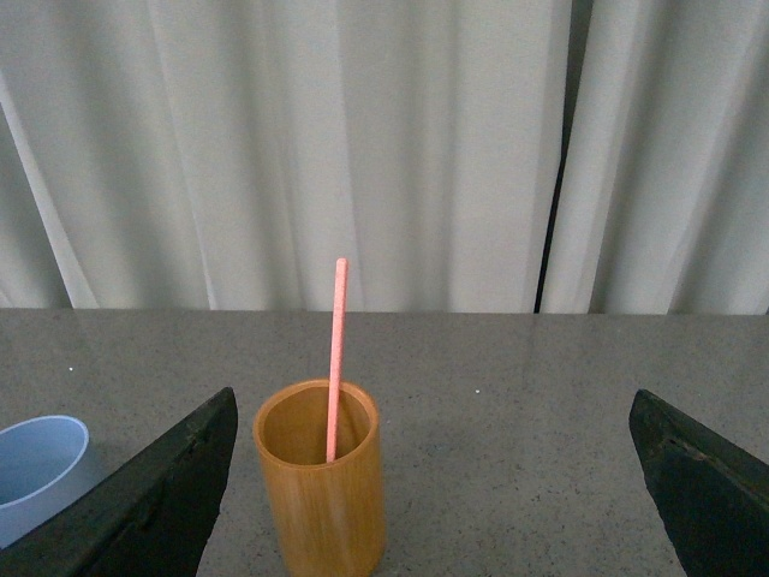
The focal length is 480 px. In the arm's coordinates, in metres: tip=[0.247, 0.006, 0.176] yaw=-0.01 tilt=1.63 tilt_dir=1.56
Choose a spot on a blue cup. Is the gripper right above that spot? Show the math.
Blue cup: pixel (49, 463)
Where the gripper would land: below the picture
Gap right in the picture ≈ -0.264 m
Gap up in the picture ≈ 0.177 m
Picture right, in the arm's axes = (cos(yaw), sin(yaw)) = (cos(-0.01), sin(-0.01)) = (1.000, -0.010)
Picture up, in the arm's axes = (-sin(yaw), cos(yaw)) = (0.010, 1.000)
Move = gap right * picture right + gap up * picture up = -0.264 * (1.000, -0.010) + 0.177 * (0.010, 1.000) = (-0.262, 0.180) m
Goal = tip + move = (0.247, 0.006) + (-0.262, 0.180) = (-0.015, 0.186) m
Length of the move = sqrt((-0.262)^2 + 0.180^2) = 0.318 m
Lined up (within 0.02 m)? 0.318 >= 0.02, so no
